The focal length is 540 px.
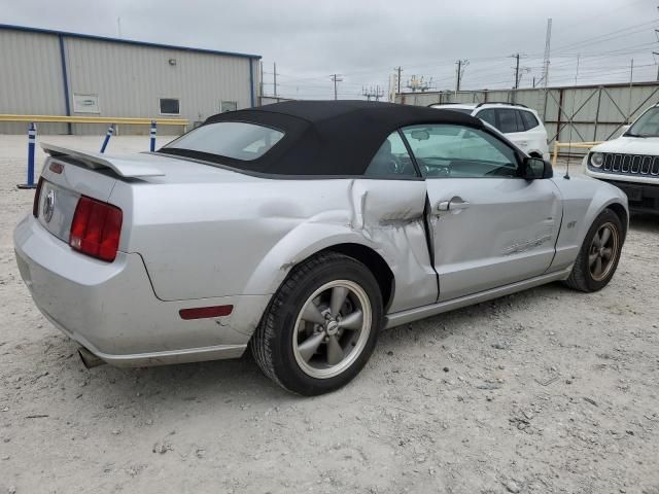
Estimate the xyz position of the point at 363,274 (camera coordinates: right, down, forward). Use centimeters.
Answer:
(18, 14, 278)

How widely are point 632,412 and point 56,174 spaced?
3116mm

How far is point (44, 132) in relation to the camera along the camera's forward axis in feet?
76.1

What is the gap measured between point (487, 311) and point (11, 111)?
2433cm

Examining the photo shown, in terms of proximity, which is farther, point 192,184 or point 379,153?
point 379,153

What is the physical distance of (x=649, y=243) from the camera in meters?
6.50

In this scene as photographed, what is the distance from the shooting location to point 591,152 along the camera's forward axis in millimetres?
8031

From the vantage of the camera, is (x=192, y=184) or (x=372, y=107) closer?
(x=192, y=184)

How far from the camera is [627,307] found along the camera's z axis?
423cm

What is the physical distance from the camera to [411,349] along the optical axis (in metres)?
3.39

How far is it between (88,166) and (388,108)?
1.72m

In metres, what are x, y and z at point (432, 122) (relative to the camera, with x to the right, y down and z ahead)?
(0.64, -0.77, 3.35)

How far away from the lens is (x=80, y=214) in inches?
92.9

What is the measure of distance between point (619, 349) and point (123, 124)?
81.5ft

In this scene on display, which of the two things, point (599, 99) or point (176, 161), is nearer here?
point (176, 161)

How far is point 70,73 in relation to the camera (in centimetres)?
2362

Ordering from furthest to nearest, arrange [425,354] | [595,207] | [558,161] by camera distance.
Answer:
[558,161] → [595,207] → [425,354]

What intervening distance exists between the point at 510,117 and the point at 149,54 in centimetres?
1982

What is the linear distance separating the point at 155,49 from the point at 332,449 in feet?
87.4

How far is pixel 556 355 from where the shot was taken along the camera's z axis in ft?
11.0

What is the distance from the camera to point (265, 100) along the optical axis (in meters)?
29.7

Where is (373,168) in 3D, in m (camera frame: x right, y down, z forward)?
(0.24, -0.43, 2.95)

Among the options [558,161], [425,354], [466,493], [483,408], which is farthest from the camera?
[558,161]
